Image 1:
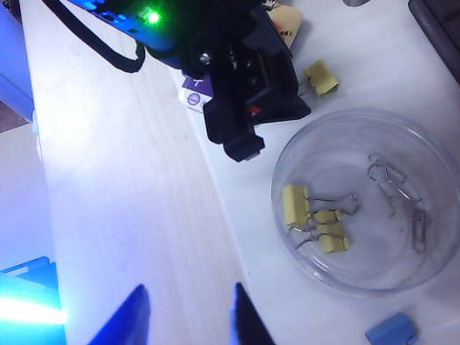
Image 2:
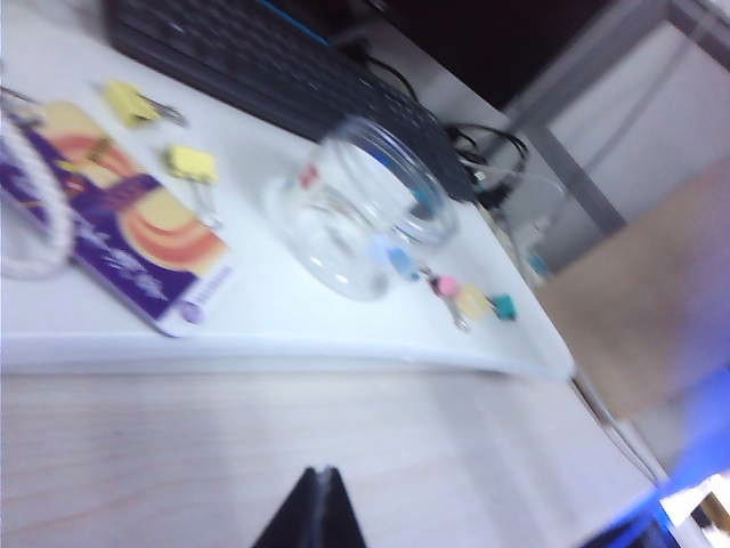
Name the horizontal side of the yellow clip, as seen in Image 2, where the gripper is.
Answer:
Right
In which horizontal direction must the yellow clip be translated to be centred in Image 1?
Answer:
Left
